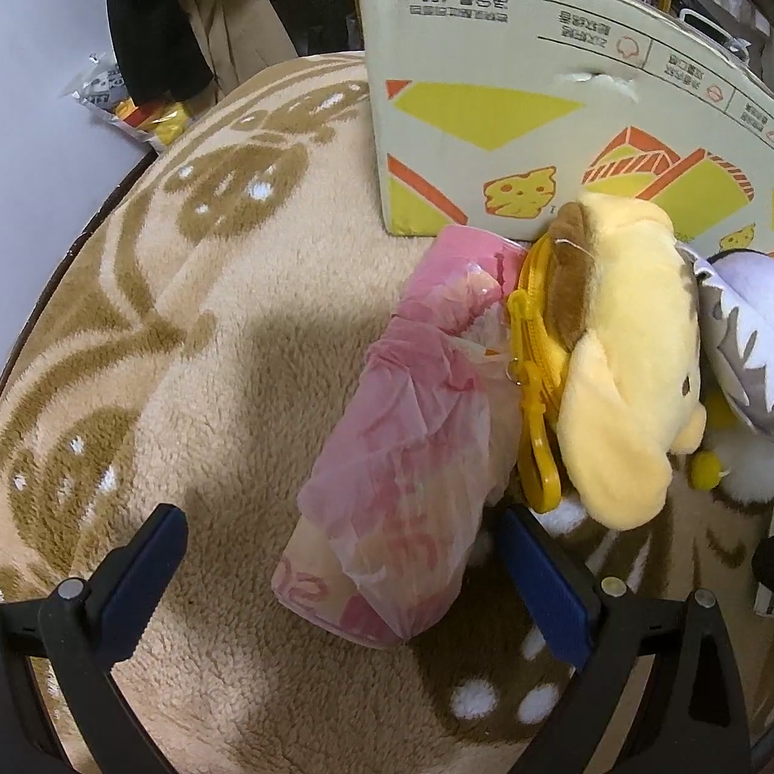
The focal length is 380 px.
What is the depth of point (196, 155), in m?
0.219
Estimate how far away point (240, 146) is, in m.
0.206
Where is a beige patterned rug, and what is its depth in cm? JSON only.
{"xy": [225, 368], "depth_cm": 13.9}
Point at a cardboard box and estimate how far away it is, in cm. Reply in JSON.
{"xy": [562, 117], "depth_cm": 7.6}
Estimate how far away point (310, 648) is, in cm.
10.4
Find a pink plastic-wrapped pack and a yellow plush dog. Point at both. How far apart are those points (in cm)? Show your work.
Pink plastic-wrapped pack: pixel (403, 478), depth ≈ 8.9 cm
Yellow plush dog: pixel (629, 362), depth ≈ 7.5 cm
Difference in the image plane ≈ 6.4 cm
Depth difference = 8.9 - 7.5 = 1.4 cm
Distance = √(difference in the image plane² + depth difference²) = √(6.4² + 1.4²) = 6.6 cm
